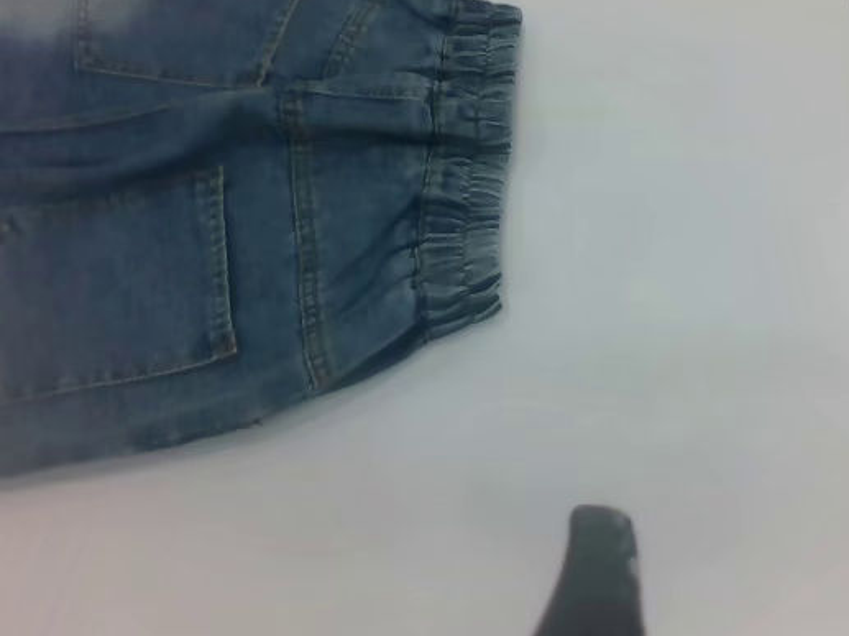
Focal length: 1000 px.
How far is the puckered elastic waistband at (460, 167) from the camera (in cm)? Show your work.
True size ≈ 4.0 cm
Edges: (429, 165), (505, 170)
Size in the image = √((505 - 429)² + (170 - 165)²) = 76 px
Distance = focal length × true size / size in the image = 1000 × 4.0 / 76 = 52.6 cm
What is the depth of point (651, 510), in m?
0.437
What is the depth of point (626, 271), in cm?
50.4
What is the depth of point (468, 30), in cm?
58.8
